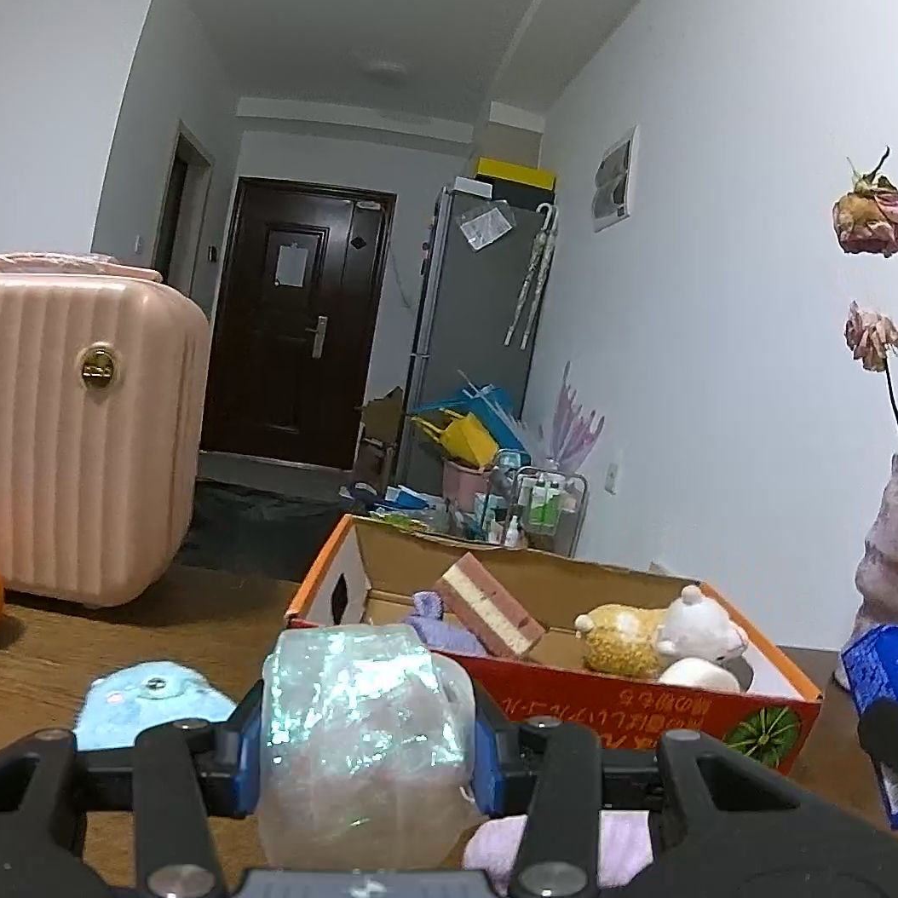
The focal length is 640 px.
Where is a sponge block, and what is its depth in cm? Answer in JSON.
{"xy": [488, 607], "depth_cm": 38.4}
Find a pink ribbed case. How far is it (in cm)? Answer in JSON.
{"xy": [15, 431], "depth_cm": 37.9}
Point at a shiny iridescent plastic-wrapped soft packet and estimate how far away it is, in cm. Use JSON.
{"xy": [364, 722], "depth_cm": 11.8}
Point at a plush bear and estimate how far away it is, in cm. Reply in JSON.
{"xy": [664, 636], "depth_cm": 39.9}
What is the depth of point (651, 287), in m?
1.625
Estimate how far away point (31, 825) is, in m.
0.067
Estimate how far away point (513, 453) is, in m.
2.288
